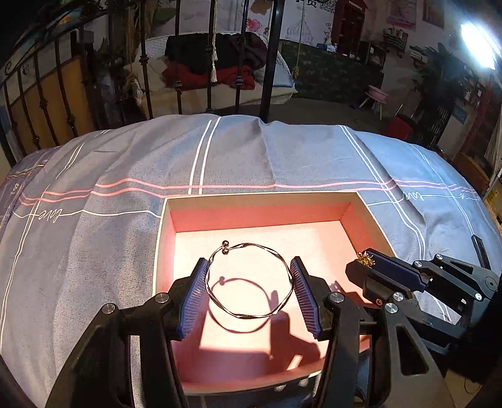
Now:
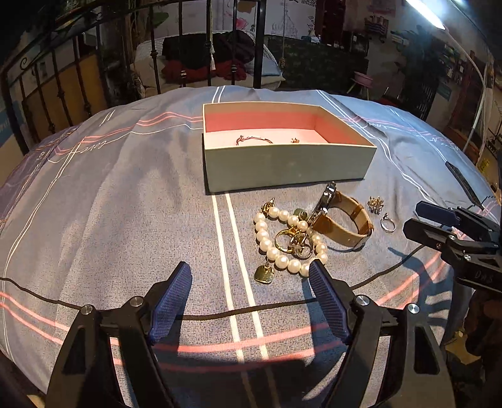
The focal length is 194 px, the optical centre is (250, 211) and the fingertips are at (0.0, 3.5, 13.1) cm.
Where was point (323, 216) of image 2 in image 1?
out of view
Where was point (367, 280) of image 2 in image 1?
out of view
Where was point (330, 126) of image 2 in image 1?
[362, 226]
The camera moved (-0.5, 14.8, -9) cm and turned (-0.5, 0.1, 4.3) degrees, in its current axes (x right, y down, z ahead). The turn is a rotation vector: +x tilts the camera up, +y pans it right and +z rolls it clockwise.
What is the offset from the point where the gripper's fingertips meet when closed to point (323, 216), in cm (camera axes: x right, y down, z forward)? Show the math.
In image 1: out of view, so can't triangulate
Depth by eye ≈ 14.1 cm
Right of the camera ≈ 5.6 cm
Down from the camera ≈ 0.4 cm
From the fingertips = (right, down, depth) − fingertips = (5.6, 0.4, 14.1) − (0.0, 3.5, 13.1) = (5.6, -3.1, 1.0) cm
Between the fingers? no
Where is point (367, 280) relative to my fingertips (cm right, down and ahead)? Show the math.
In image 1: out of view, so can't triangulate
Depth by eye ≈ 12.4 cm
Right of the camera ≈ 9.2 cm
Down from the camera ≈ 5.4 cm
From the fingertips = (right, down, depth) − fingertips = (9.2, 5.4, 12.4) − (0.0, 3.5, 13.1) = (9.2, 1.9, -0.7) cm
Between the fingers? no
